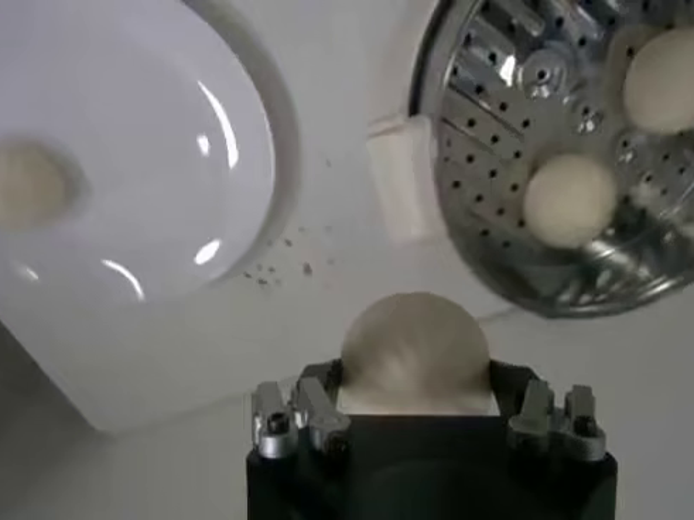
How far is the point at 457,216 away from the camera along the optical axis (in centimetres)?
38.2

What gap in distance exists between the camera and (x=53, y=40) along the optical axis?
42.1 centimetres

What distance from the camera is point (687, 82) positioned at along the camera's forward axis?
31.1cm

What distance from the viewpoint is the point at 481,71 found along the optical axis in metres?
0.332

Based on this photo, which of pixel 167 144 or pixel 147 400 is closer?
pixel 167 144

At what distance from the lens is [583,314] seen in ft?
1.168

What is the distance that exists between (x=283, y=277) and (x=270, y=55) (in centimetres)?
24.4

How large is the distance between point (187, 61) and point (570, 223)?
0.363m

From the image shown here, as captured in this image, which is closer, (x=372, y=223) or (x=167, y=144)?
(x=167, y=144)

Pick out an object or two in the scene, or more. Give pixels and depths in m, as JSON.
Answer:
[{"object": "cream-white baozi", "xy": [412, 351], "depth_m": 0.214}]

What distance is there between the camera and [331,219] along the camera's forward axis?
53.3cm

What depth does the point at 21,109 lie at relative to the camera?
1.467 feet

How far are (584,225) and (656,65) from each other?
128 millimetres

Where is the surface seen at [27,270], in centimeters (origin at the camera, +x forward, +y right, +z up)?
(52.4, -33.6, -1.1)

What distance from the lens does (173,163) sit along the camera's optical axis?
1.579 ft

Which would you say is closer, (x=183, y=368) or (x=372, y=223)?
(x=372, y=223)

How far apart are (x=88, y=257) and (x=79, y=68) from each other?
194 mm

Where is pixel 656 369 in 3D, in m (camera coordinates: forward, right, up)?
(0.482, 0.346, -0.123)
